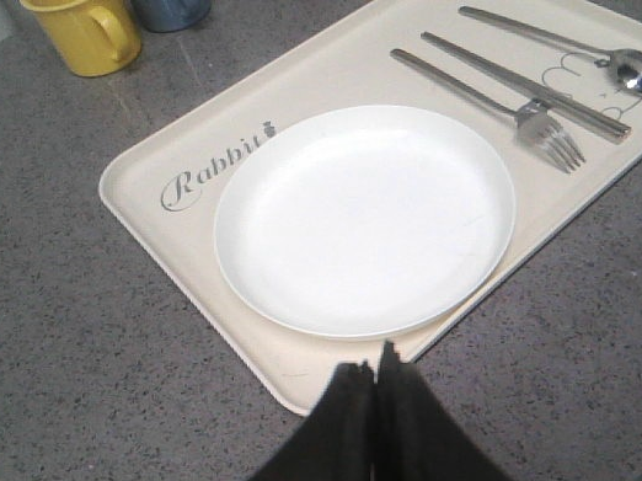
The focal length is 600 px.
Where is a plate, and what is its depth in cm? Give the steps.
Pixel: (368, 218)
Edges: (215, 222), (513, 222)
Size in the image = 513 - 215 = 298 px
Physical size: about 18.1 cm
Depth = focal length * physical size / size in the image = 600 * 18.1 / 298 = 36.4 cm
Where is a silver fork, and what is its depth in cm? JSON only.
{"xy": [540, 132], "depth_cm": 39.2}
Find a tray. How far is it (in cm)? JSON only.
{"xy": [162, 185], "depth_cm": 42.7}
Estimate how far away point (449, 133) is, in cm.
40.0
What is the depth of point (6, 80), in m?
0.534
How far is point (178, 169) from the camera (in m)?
0.434
